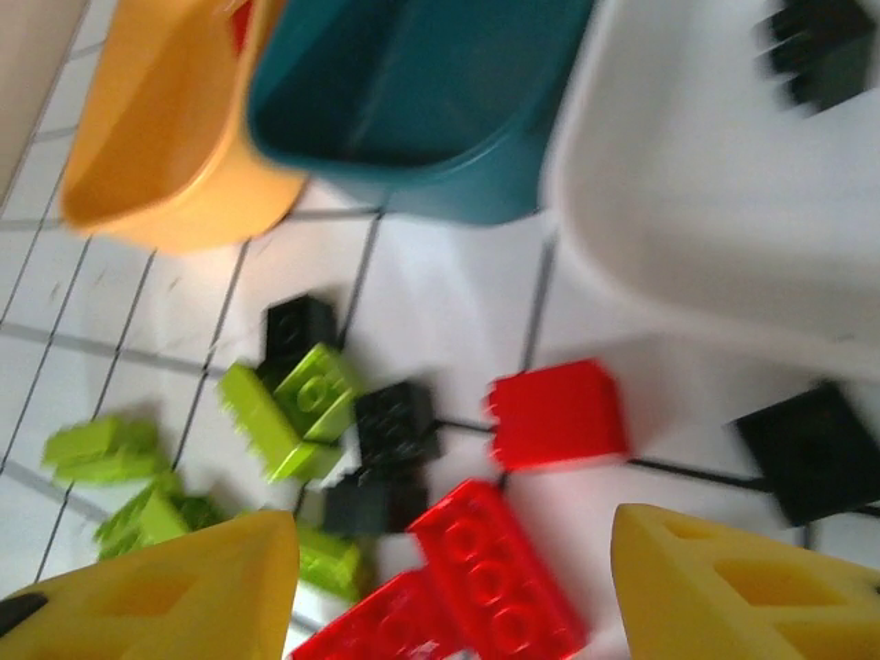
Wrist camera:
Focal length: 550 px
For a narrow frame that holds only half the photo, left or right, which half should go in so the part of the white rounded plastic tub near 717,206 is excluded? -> left
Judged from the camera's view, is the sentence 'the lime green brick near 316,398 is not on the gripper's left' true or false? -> false
